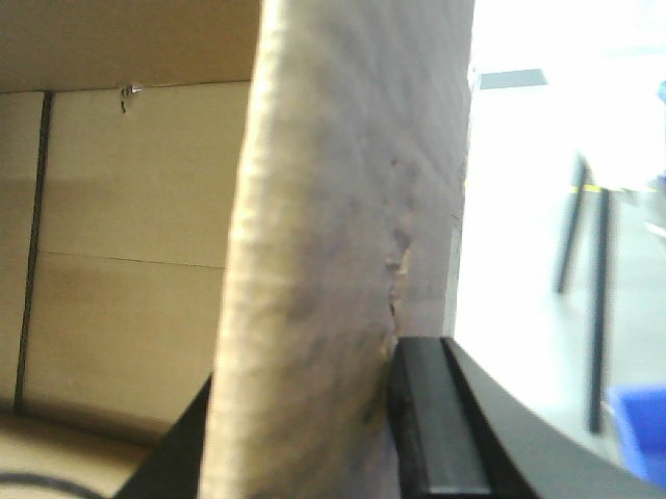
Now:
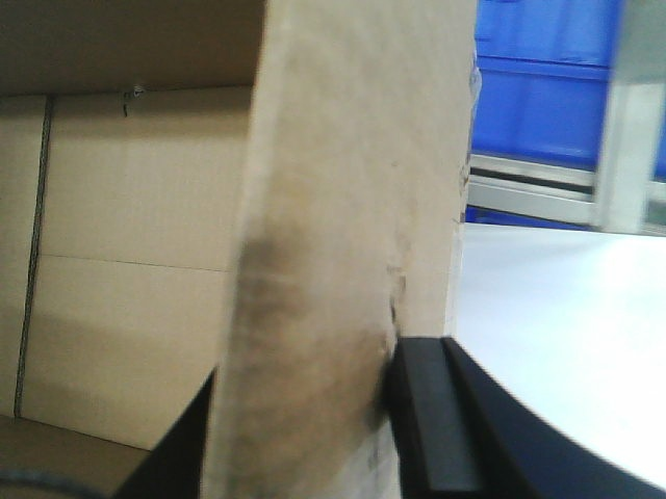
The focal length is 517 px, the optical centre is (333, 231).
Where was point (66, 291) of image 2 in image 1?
[68, 290]
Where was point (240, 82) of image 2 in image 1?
[239, 79]
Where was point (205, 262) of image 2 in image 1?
[206, 261]
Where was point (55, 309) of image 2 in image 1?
[58, 307]
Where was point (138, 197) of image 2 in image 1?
[140, 196]
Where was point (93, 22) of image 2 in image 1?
[93, 23]
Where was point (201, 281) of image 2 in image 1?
[202, 279]
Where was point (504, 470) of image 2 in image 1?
on the gripper
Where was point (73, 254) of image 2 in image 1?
[75, 253]
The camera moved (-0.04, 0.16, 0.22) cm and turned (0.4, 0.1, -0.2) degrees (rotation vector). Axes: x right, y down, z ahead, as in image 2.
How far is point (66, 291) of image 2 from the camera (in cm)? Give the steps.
Same point in image 1: (68, 290)
Lens distortion: small
With the camera's turn undone = (68, 290) rotated by (-0.4, -0.1, 0.2) degrees = (66, 293)
Disparity in y = 293 - 291 = 2 px, too small to triangulate
Depth ≈ 40.0 cm
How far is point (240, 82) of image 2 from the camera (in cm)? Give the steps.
Same point in image 1: (239, 79)
Lens distortion: small
With the camera's turn undone = (239, 79) rotated by (-0.4, -0.1, 0.2) degrees = (239, 83)
Disparity in x = 239 - 240 = -1 px, too small to triangulate
Depth ≈ 35.4 cm
